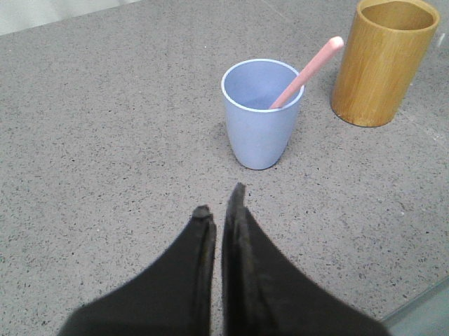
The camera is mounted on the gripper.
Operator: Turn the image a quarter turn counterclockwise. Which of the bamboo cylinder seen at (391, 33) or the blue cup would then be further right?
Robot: the blue cup
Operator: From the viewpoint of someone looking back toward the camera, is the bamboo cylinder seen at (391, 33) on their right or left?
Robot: left
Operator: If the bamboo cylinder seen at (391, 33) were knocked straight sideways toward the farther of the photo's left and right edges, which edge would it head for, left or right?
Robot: left
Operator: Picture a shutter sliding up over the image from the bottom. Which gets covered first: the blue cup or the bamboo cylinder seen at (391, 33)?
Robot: the blue cup
